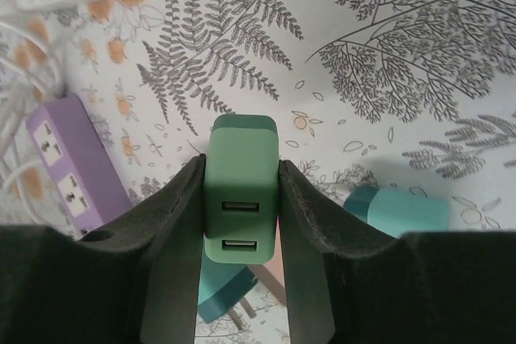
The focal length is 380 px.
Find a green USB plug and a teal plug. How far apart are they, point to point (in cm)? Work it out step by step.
Green USB plug: at (241, 180), depth ≈ 12.8 cm
Teal plug: at (396, 212), depth ≈ 17.1 cm
Offset in the image plane ≈ 7.3 cm
Depth offset = 17.1 - 12.8 = 4.3 cm
Straight-line distance = sqrt(offset in the image plane^2 + depth offset^2) = sqrt(7.3^2 + 4.3^2) = 8.5 cm
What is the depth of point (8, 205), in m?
0.50
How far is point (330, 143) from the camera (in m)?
0.21
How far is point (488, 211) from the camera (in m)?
0.17
